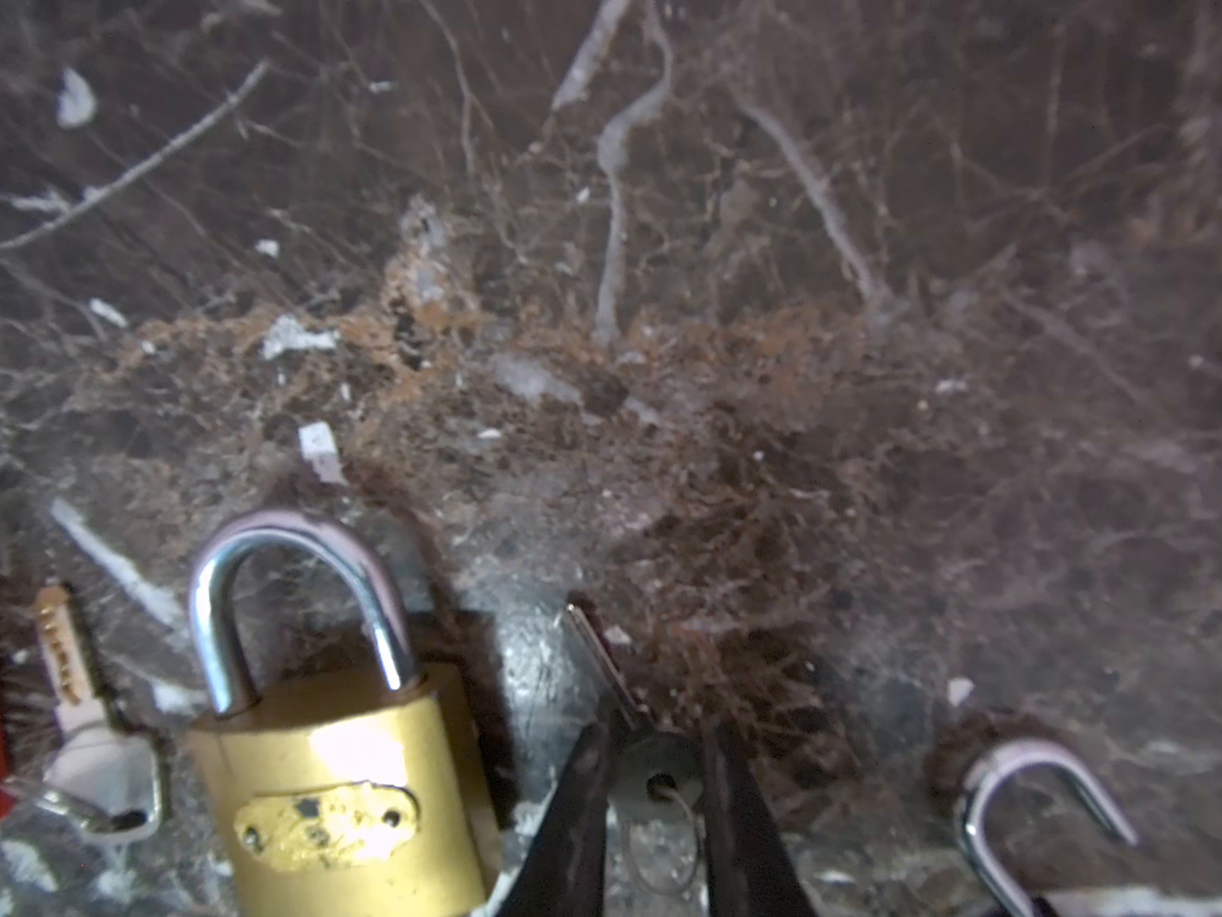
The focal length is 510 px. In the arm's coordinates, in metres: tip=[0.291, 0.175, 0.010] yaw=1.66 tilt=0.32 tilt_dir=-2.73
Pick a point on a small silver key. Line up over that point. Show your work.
Small silver key: pixel (102, 769)
Spot straight below the gripper: (647, 744)
Gap right in the picture: about -0.116 m
Gap up in the picture: about -0.012 m
Picture right, in the arm's axes = (cos(yaw), sin(yaw)) = (cos(1.66), sin(1.66)) = (-0.089, 0.996)
Picture up, in the arm's axes = (-sin(yaw), cos(yaw)) = (-0.996, -0.089)
Move = gap right * picture right + gap up * picture up = -0.116 * (-0.089, 0.996) + (-0.012) * (-0.996, -0.089) = (0.022, -0.114) m
Target = tip + move = (0.291, 0.175) + (0.022, -0.114) = (0.313, 0.061) m
Distance to move = sqrt(0.022^2 + (-0.114)^2) = 0.116 m
Lined up to begin with (within 0.02 m)? 0.116 >= 0.02, so no
